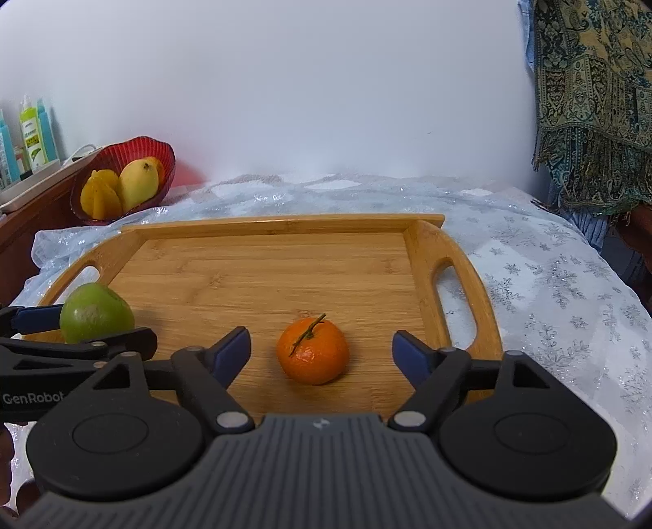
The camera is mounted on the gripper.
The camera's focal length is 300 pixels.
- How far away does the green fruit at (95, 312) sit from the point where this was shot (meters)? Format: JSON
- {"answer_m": 0.155}
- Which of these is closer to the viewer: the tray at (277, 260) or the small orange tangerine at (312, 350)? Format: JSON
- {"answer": "small orange tangerine"}
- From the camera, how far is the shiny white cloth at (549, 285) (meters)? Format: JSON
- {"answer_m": 0.228}
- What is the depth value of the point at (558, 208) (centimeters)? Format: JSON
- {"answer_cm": 41.0}
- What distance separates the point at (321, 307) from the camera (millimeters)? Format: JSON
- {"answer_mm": 220}
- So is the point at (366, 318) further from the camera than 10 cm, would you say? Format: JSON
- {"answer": true}
